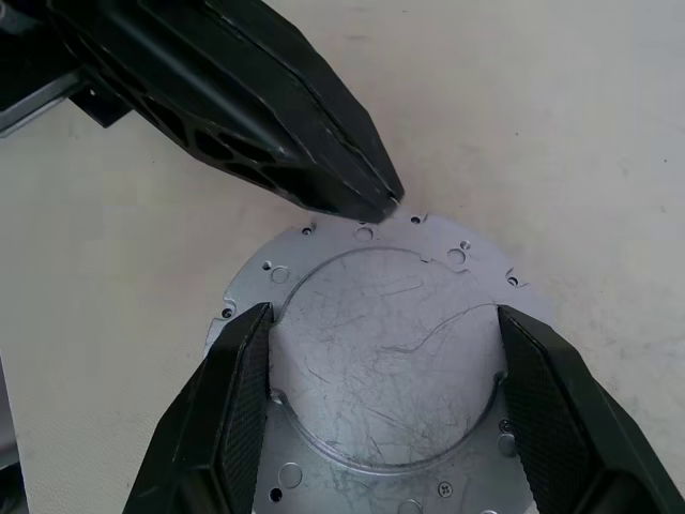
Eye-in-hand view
> Looking at this photo, what's the depth of the lid located at (385, 364) (cm)? Tell me briefly.
About 9.5 cm from the camera.
> Looking at this photo, what's the depth of pixel (59, 63) (cm)? Tell me briefly.
About 8.8 cm from the camera.
> Looking at this photo, what's the depth of pixel (67, 443) (cm)? Tell me briefly.
About 13.4 cm from the camera.
> Looking at this photo, what's the depth of pixel (375, 154) (cm)? Tell me briefly.
About 7.9 cm from the camera.
